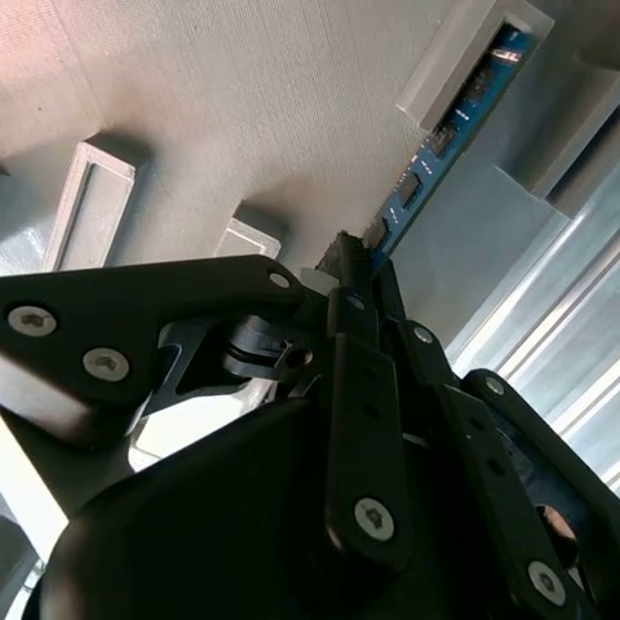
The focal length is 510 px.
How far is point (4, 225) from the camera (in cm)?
16.9
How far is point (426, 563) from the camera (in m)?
0.072
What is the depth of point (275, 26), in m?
0.139
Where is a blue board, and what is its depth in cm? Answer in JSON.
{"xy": [510, 45], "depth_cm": 11.9}
